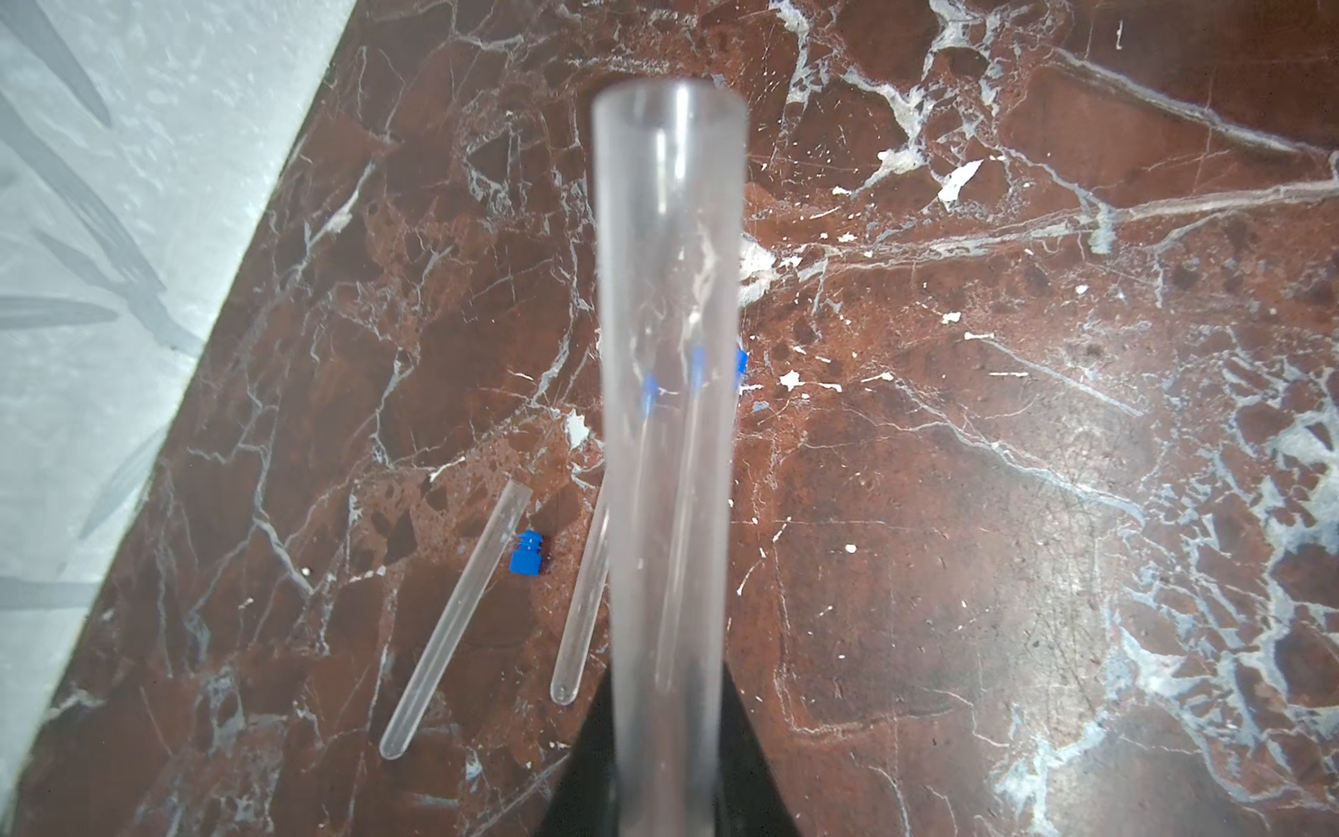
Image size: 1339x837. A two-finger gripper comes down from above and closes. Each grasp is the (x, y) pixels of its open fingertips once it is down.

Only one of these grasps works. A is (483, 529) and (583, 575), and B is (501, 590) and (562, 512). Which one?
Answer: B

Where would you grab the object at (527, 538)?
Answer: [[508, 546], [562, 557]]

